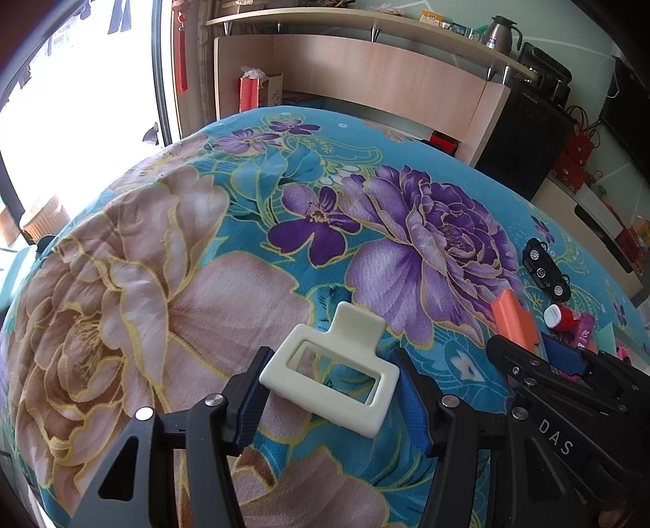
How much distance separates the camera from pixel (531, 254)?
18.4 cm
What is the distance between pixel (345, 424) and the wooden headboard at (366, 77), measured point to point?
145.4 cm
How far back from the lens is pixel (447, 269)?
17.4 cm
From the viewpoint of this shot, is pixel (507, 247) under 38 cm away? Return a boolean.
true
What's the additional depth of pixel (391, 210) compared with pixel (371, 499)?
11.6 cm
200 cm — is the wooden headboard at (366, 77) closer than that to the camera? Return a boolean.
true
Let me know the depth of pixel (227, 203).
16.8 cm
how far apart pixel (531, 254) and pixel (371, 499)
24.2 cm
